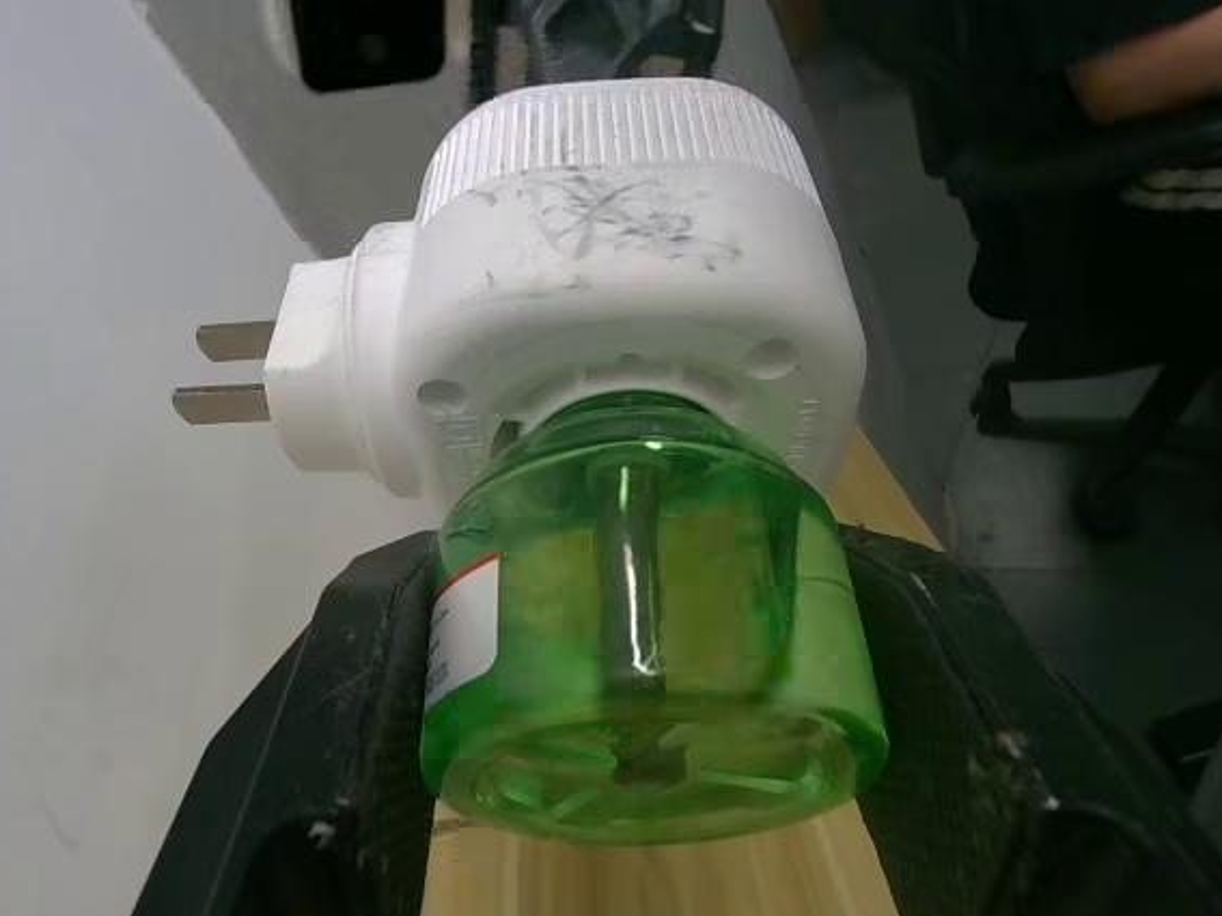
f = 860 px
In the real world, how wide is the green translucent liquid bottle?
3.6 centimetres.
